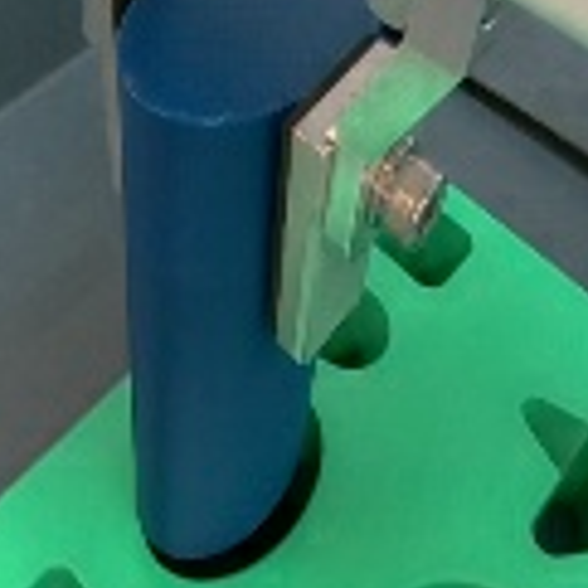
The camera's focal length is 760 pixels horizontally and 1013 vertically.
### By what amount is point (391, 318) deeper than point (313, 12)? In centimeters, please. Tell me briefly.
Around 10.7 cm, I think.

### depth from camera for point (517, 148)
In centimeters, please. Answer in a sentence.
That's 36.5 cm.

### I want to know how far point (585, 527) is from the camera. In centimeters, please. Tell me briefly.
Somewhere near 25.3 cm.

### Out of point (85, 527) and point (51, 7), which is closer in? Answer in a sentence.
Pretty sure it's point (85, 527).

